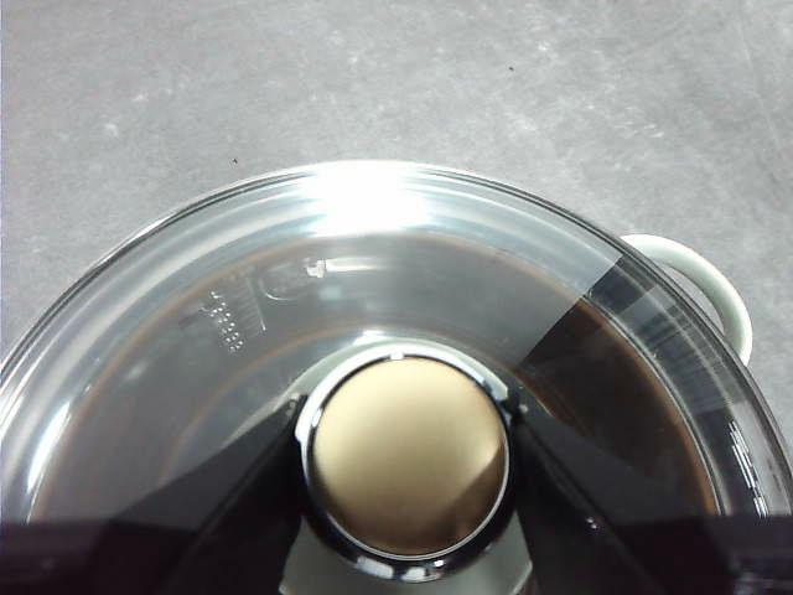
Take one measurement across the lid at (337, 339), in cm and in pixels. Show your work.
Real span ≈ 20.6 cm
Edges: (22, 343), (720, 336)
Span in the image = √((720 - 22)² + (343 - 336)²) = 698 px
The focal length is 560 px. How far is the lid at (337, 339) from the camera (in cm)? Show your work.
Depth = focal length · real span / span in the image = 560 · 20.6 / 698 = 16.5 cm
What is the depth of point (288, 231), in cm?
18.3
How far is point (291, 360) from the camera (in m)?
0.187
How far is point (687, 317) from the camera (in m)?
0.175
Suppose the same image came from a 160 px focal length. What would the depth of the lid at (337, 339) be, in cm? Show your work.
Depth = focal length · real span / span in the image = 160 · 20.6 / 698 = 4.7 cm
